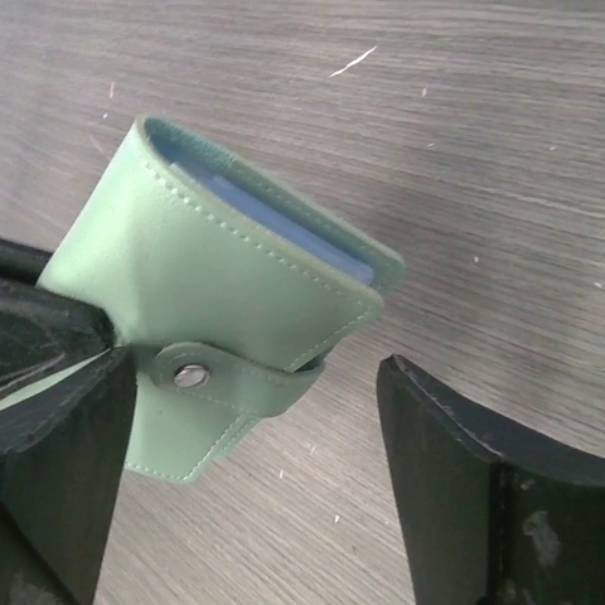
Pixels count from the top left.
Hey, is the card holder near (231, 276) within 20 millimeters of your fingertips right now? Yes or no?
No
